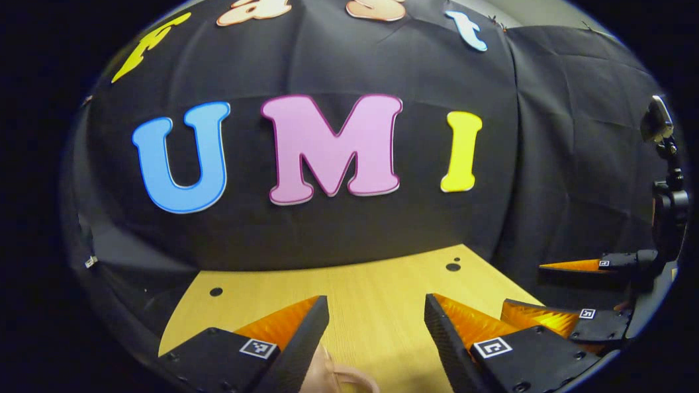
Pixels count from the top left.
Of the pair the wooden table at [383, 290] and the spot at pixel [301, 353], the one farther out is the wooden table at [383, 290].
In camera coordinates, the spot at pixel [355, 63] has a depth of 18 inches.
The actual distance between the spot at pixel [348, 251] and the wooden table at [383, 290] is close to 7 inches.
